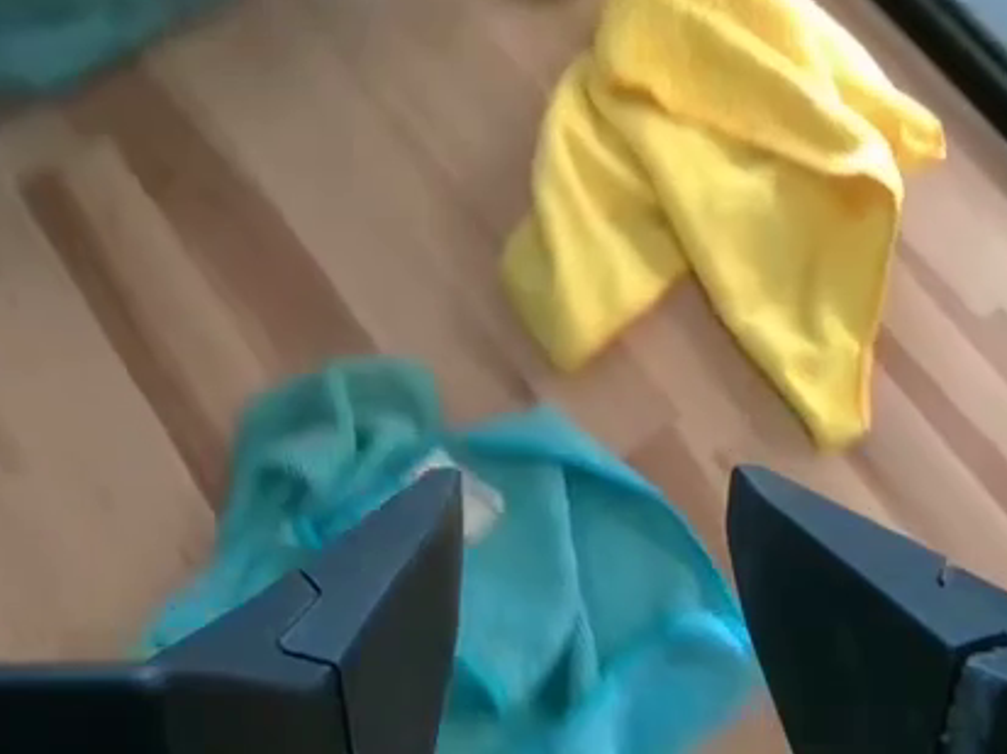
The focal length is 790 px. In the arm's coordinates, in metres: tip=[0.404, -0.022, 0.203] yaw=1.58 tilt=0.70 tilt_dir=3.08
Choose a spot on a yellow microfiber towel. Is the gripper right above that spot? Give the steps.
Yellow microfiber towel: pixel (730, 142)
Going straight down, the gripper lands at: (535, 586)
Gap right in the picture ≈ 0.089 m
Gap up in the picture ≈ 0.193 m
Picture right, in the arm's axes = (cos(yaw), sin(yaw)) = (cos(1.58), sin(1.58)) = (-0.009, 1.000)
Picture up, in the arm's axes = (-sin(yaw), cos(yaw)) = (-1.000, -0.009)
Move = gap right × picture right + gap up × picture up = 0.089 × (-0.009, 1.000) + 0.193 × (-1.000, -0.009) = (-0.194, 0.087) m
New position = tip + move = (0.404, -0.022) + (-0.194, 0.087) = (0.210, 0.065) m
Distance to move = √((-0.194)² + 0.087²) = 0.213 m
Lined up (within 0.02 m)? 0.213 ≥ 0.02, so no
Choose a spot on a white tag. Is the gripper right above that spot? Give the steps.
White tag: pixel (481, 499)
Going straight down, the gripper lands at: (535, 586)
Gap right in the picture ≈ -0.020 m
Gap up in the picture ≈ 0.031 m
Picture right, in the arm's axes = (cos(yaw), sin(yaw)) = (cos(1.58), sin(1.58)) = (-0.009, 1.000)
Picture up, in the arm's axes = (-sin(yaw), cos(yaw)) = (-1.000, -0.009)
Move = gap right × picture right + gap up × picture up = -0.020 × (-0.009, 1.000) + 0.031 × (-1.000, -0.009) = (-0.031, -0.020) m
New position = tip + move = (0.404, -0.022) + (-0.031, -0.020) = (0.373, -0.042) m
Distance to move = √((-0.031)² + (-0.020)²) = 0.037 m
Lined up (within 0.02 m)? 0.037 ≥ 0.02, so no
